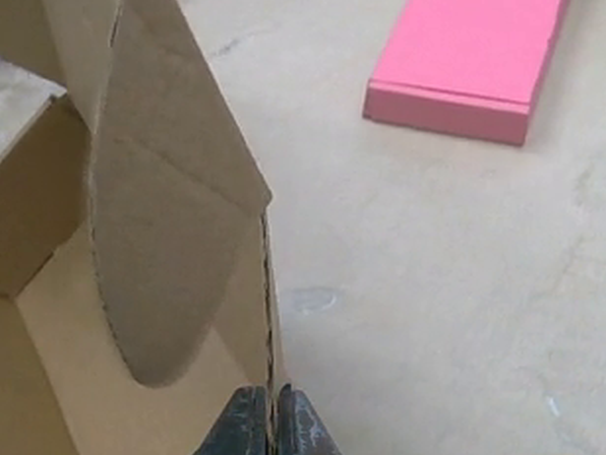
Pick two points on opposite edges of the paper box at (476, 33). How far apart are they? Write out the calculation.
Physical span ≈ 8.3 cm
Edge pixels: (403, 11), (550, 57)
Span in the image = √((550 - 403)² + (57 - 11)²) = 154 px
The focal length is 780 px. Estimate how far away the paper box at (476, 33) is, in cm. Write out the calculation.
Distance from the camera = focal length × physical span / span in the image = 780 × 8.3 / 154 = 42.0 cm
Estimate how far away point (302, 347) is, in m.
0.346
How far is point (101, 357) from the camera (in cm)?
30.7
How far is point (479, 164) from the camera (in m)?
0.383
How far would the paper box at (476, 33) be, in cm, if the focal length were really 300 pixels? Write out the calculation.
Distance from the camera = focal length × physical span / span in the image = 300 × 8.3 / 154 = 16.2 cm
